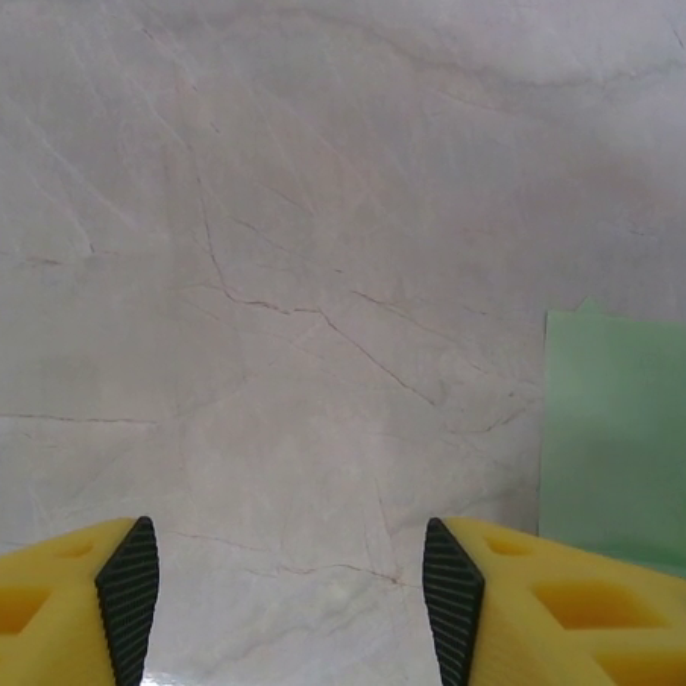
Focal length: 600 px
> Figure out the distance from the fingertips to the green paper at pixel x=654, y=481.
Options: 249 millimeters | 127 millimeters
249 millimeters
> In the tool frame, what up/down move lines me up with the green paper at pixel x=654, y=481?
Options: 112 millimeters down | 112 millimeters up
112 millimeters down
